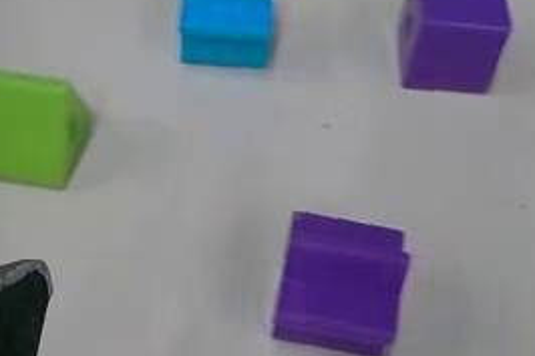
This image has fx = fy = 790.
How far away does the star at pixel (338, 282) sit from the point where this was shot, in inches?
The star at pixel (338, 282) sits about 7.4 in away.
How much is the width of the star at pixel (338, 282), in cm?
2.8 cm
